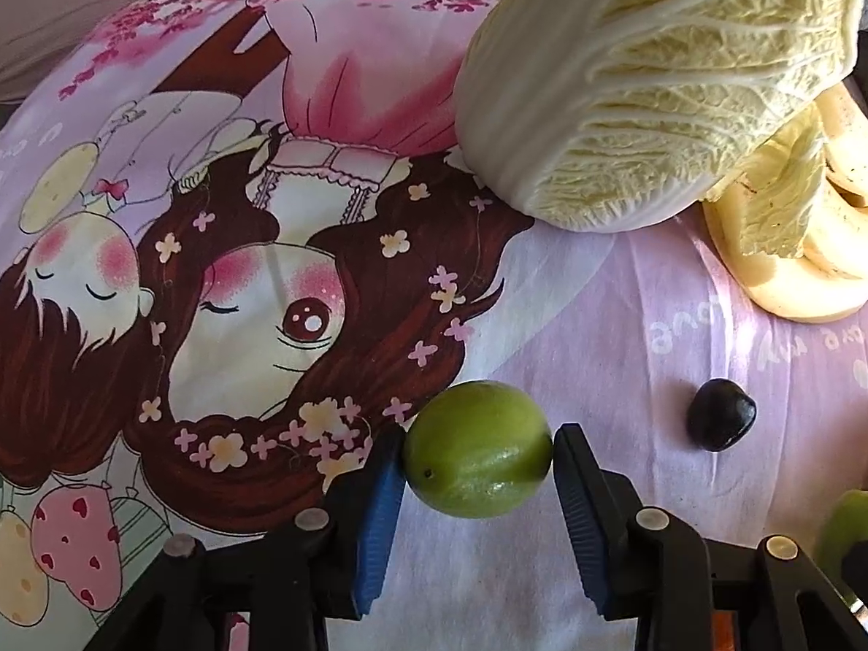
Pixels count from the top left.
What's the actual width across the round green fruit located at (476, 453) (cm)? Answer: 3.8 centimeters
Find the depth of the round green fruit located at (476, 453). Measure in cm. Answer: 10.5 centimeters
